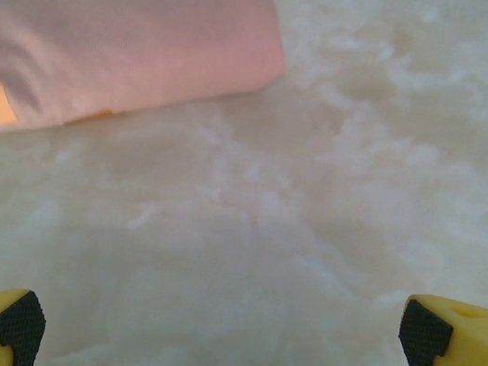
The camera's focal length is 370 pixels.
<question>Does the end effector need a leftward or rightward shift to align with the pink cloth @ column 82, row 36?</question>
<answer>left</answer>
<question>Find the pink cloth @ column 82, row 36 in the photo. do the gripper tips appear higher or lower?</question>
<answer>lower</answer>
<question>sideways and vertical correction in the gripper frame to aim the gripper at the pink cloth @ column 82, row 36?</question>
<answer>left 3 in; up 2 in</answer>
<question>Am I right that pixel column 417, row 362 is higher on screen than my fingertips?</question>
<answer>no</answer>
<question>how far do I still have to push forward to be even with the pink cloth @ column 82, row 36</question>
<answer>5 in</answer>
